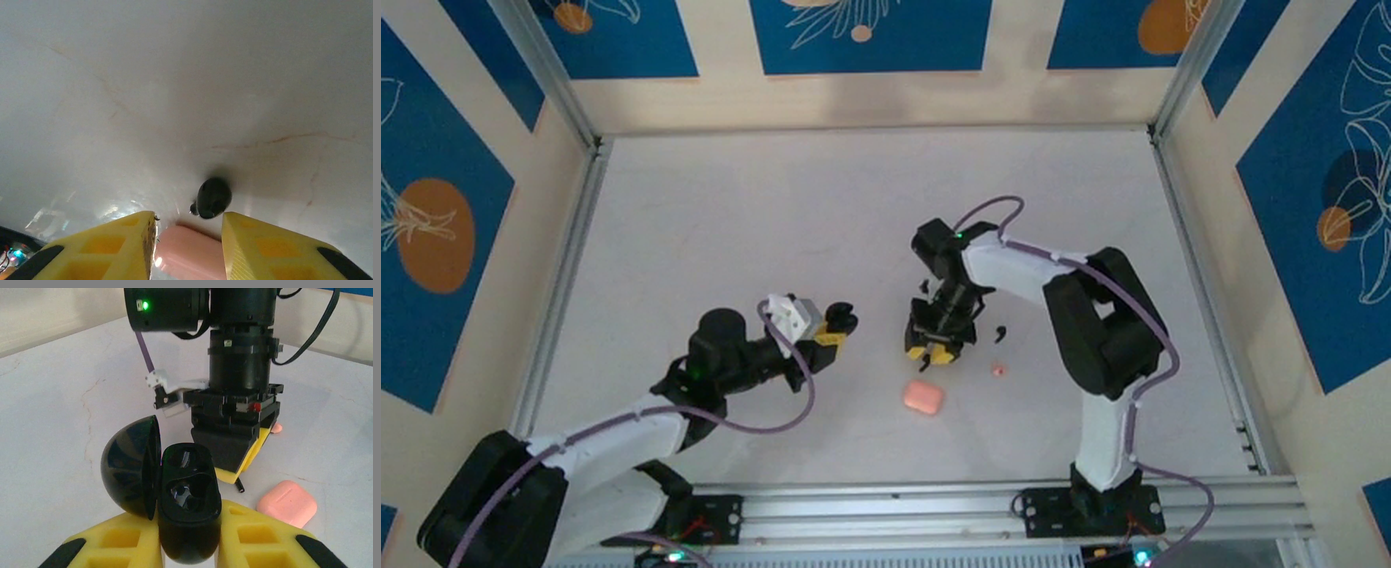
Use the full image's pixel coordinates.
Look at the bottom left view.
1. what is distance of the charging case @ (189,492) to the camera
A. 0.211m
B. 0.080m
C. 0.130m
B
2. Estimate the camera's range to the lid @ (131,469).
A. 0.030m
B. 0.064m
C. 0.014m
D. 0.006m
B
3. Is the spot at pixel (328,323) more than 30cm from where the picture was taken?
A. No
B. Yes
B
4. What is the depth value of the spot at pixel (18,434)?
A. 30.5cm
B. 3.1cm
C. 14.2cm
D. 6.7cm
A
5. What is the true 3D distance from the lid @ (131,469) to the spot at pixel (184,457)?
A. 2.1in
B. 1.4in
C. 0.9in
B
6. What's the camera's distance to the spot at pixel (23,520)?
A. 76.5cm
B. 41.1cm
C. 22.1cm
C
